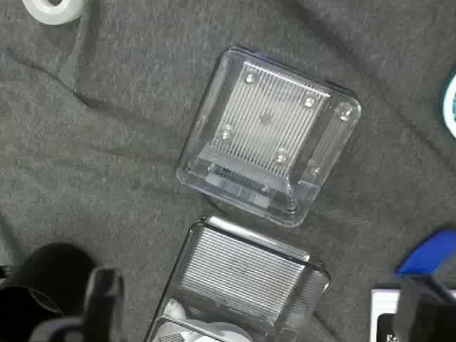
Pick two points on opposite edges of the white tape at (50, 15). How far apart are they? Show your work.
Actual span ≈ 5.4 cm
Opposite edges: (22, 2), (83, 2)
Apparent span = 83 - 22 = 61 px
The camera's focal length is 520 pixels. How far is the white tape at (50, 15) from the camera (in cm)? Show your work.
Distance = focal length × actual span / apparent span = 520 × 5.4 / 61 = 46.0 cm
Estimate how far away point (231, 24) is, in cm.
42.3
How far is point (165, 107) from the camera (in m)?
0.464
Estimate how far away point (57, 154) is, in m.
0.508
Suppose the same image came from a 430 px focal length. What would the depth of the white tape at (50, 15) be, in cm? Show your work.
Distance = focal length × actual span / apparent span = 430 × 5.4 / 61 = 38.1 cm
